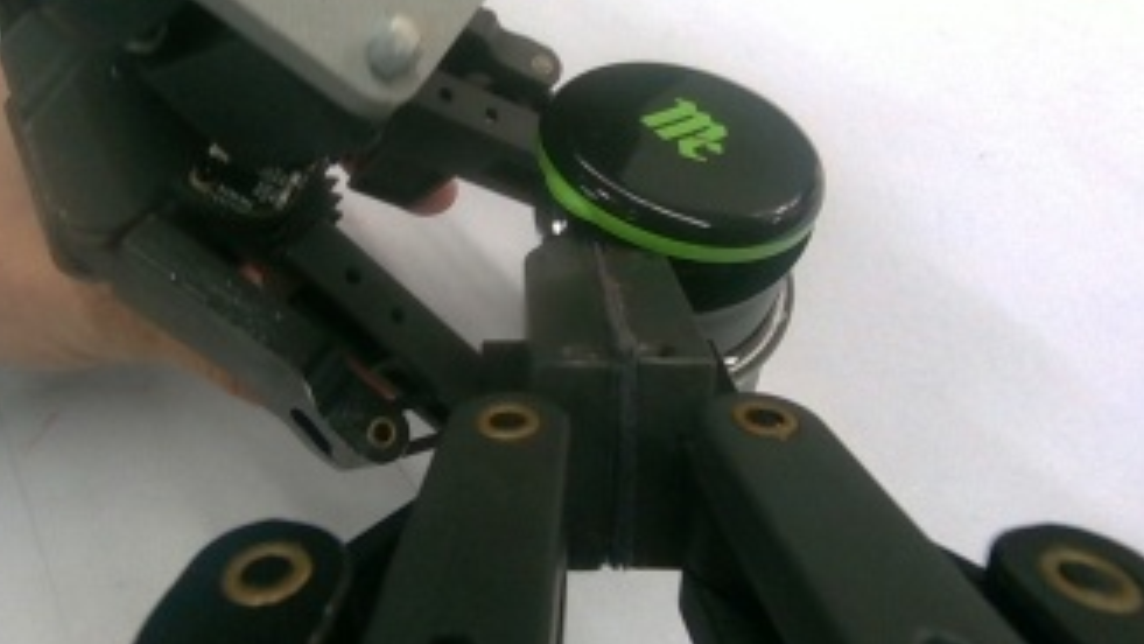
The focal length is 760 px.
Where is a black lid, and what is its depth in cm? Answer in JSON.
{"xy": [676, 159], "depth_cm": 11.0}
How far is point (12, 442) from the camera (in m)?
0.224
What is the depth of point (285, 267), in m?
0.121
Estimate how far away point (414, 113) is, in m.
0.146
